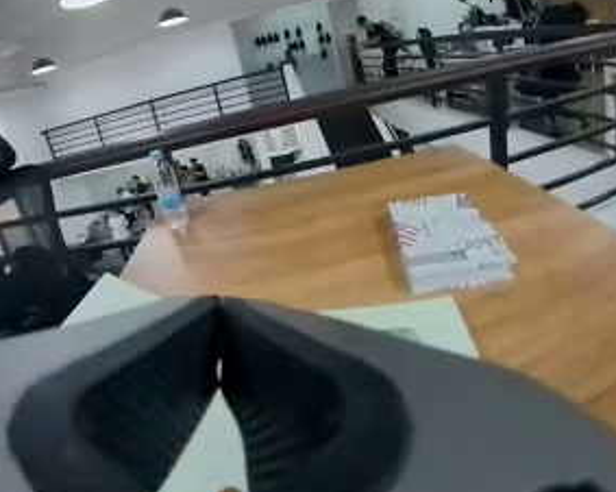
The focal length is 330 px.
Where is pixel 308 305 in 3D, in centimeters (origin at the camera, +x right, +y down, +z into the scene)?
(0.1, 10.1, 58.5)

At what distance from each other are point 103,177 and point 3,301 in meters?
5.816

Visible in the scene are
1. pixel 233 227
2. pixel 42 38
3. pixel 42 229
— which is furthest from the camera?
pixel 42 38

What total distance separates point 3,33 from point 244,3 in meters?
4.891

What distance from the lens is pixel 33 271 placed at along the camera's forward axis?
38.69 inches

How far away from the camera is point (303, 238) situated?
2.492 ft

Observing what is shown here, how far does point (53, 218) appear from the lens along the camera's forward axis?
3.239ft

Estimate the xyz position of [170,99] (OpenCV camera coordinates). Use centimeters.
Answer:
(-286.0, -303.5, 602.7)

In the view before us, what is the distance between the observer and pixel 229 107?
6.507m

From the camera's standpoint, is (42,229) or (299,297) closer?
(299,297)

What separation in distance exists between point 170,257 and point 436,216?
595mm

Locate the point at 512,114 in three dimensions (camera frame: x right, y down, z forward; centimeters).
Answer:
(83.8, -45.9, 119.6)

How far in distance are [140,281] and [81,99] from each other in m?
7.320

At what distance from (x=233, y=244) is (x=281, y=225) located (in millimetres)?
129

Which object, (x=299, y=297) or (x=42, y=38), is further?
(x=42, y=38)

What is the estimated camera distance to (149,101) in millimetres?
5908

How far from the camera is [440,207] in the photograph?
70.4cm

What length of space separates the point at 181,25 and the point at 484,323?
6.961 meters

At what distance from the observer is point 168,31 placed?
5165 mm

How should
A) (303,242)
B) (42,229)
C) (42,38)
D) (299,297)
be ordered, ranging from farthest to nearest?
(42,38)
(42,229)
(303,242)
(299,297)

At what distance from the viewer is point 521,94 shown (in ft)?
9.423

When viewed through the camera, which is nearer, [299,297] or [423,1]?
[299,297]

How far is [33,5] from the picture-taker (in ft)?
11.011
